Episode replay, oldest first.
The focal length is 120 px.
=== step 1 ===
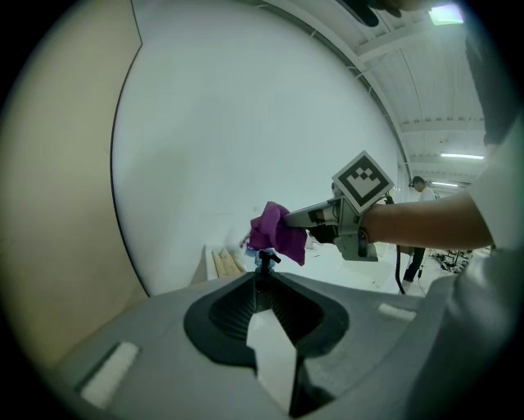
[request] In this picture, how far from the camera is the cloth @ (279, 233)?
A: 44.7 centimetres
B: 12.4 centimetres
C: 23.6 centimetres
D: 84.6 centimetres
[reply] C
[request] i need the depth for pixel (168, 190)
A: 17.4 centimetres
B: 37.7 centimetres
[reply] B
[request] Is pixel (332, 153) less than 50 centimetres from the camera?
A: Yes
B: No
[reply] B
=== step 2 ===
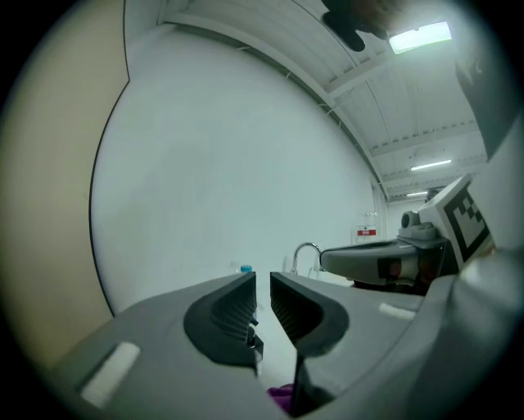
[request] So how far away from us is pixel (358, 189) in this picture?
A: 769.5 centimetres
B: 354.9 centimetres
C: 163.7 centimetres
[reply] C
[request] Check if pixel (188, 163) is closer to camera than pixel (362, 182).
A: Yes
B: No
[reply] A
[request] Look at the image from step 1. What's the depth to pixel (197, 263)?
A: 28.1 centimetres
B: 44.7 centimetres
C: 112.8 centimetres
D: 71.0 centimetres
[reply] B
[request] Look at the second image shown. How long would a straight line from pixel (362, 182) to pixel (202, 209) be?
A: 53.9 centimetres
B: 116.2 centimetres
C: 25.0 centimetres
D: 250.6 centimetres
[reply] D
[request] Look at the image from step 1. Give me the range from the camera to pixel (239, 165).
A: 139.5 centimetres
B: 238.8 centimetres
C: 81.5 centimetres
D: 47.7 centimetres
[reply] D
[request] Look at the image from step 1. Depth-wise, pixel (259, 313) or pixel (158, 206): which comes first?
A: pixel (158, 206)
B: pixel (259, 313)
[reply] B
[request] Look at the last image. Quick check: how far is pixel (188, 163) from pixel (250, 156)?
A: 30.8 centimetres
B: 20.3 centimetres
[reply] A
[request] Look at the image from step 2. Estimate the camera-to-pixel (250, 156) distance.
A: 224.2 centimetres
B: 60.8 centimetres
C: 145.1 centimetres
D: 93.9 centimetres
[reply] B
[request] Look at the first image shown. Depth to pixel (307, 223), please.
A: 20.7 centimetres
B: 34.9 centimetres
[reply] A
